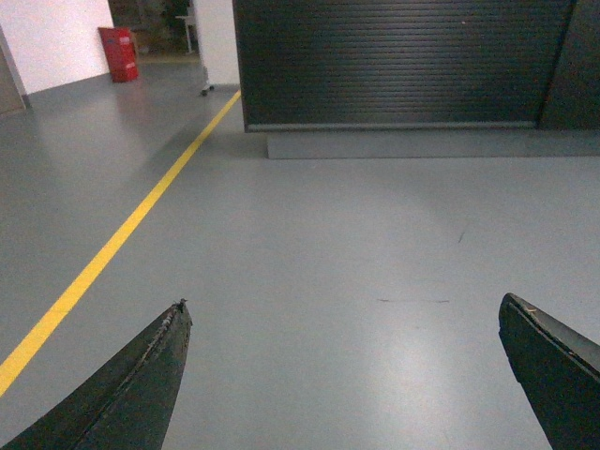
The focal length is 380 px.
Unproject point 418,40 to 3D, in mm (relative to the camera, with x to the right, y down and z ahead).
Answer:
(455, -800, 1557)

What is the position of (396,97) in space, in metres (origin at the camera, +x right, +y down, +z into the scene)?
(0.389, -0.608, 1.676)

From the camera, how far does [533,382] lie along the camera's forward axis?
0.085 meters

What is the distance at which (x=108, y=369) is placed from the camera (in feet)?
0.246

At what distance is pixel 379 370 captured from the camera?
78.5 cm

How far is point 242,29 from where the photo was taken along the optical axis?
1.613 m

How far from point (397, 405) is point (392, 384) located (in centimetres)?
4.5

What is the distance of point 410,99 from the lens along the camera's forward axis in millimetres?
1680

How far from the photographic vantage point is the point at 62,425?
0.063 m

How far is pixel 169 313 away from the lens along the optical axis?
91 mm

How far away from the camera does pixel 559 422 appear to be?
7.9 cm

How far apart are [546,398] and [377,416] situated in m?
0.696

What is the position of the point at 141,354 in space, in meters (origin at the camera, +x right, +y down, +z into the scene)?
(-0.035, 0.025, 0.078)

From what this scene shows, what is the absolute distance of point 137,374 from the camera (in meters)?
0.075

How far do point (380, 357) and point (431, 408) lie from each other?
144mm

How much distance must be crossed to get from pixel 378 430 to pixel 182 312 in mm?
693
